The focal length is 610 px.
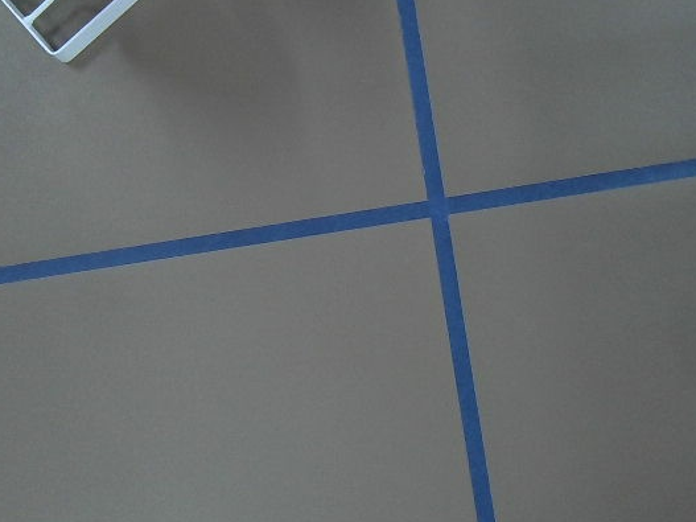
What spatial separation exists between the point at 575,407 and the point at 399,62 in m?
0.220

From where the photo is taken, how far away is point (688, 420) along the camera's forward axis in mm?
342

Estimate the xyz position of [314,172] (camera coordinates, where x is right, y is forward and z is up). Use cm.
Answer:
(-1.9, 35.5, 5.1)

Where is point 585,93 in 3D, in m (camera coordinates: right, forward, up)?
(0.134, 0.348, 0.095)

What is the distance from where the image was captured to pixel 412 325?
0.351m

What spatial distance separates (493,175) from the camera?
35.0cm

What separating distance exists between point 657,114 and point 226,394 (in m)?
0.292

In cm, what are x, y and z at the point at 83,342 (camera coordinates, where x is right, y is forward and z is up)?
(-15.6, 36.1, -4.8)

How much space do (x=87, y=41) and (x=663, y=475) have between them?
413mm

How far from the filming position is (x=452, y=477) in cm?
34.8

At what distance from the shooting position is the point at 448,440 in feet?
1.145

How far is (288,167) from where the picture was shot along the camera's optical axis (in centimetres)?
35.6

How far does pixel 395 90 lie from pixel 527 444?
21.5cm

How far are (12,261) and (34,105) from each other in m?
0.094

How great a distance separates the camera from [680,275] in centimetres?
34.4

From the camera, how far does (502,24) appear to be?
35.1 cm

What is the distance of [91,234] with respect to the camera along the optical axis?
0.362 meters

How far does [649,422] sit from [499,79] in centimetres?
21.0
